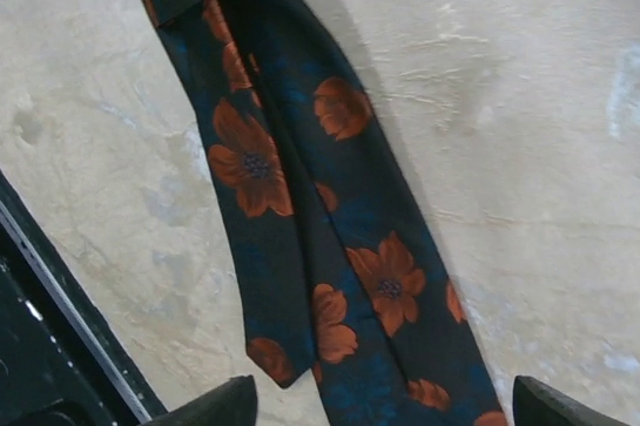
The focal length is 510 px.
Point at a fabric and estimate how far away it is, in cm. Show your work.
Position in the image: (350, 301)
Edges: (235, 262), (410, 193)
Size in pixels = √((410 − 235)² + (262 − 193)²) = 188 px
Actual size ≈ 7.7 cm
Depth = focal length × actual size ÷ size in pixels = 510 × 7.7 ÷ 188 = 20.9 cm
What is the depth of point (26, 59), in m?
0.200
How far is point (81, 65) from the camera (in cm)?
19.8
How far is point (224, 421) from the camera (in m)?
0.117
